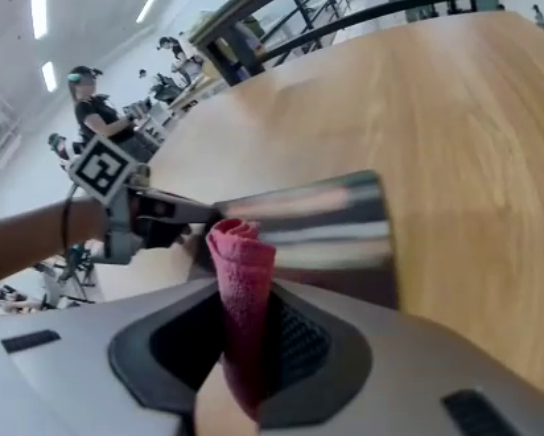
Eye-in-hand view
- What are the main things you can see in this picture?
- There's a rolled pink-red cloth held in a gripper, a shiny rectangular object on a wooden table, an arm with another gripper bearing a black-and-white marker, and people in the background.
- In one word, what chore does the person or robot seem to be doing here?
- Wiping
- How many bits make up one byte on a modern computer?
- Eight bits
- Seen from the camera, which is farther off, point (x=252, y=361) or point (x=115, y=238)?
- Point (x=115, y=238), by depth.
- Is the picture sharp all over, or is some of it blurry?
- Some of it is blurry, especially the shiny surface in the middle, which looks smeared by motion.
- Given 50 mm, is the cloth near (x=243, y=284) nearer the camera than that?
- no
